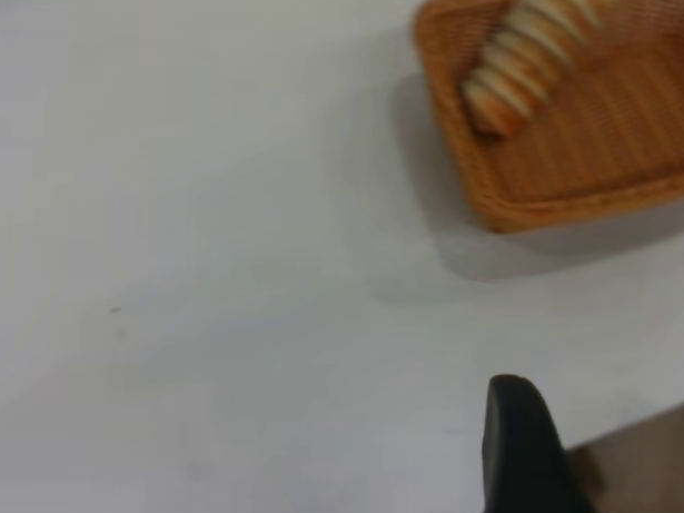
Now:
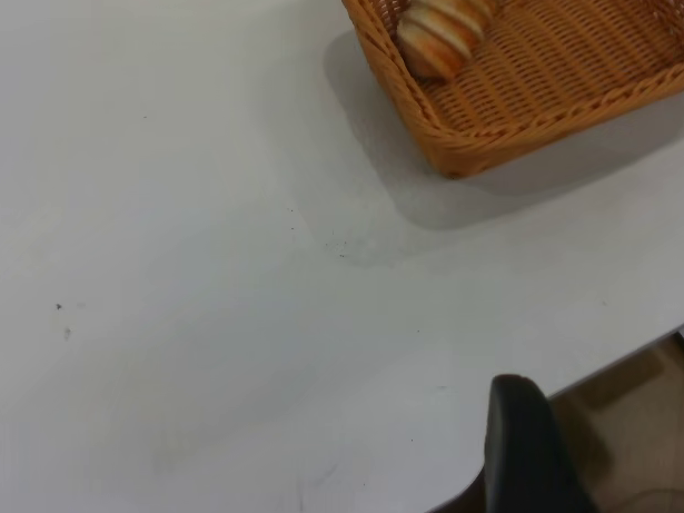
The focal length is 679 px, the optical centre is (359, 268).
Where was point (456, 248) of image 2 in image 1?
[488, 304]
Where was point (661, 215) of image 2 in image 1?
out of view
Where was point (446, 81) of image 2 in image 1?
[505, 139]
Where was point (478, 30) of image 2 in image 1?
[543, 96]
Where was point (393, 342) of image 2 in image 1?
[416, 385]
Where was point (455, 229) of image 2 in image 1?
[490, 285]
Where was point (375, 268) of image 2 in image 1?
[410, 311]
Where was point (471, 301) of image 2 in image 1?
[494, 357]
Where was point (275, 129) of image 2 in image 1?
[336, 161]
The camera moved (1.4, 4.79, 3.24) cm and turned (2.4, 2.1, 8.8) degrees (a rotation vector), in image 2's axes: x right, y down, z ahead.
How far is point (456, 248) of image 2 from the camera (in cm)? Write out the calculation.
Same point in image 1: (488, 304)
Lens distortion: small
Without the rotation = (488, 304) rotated by (-2.4, -2.1, -8.8) degrees = (469, 314)
Disparity in y = 314 - 248 = 66 px
Pixels from centre = 314 - 268 = 46 px
Depth = (focal length · move down - pixels from centre · move ahead) / disparity = (679 · 4.79 - 46 · 3.24) / 66 = (3252.41 - 149.04) / 66 = 3103.37 / 66 = 47.0 cm
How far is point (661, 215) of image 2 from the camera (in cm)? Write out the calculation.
Same point in image 1: out of view, so can't triangulate
Depth ≈ 48.2 cm
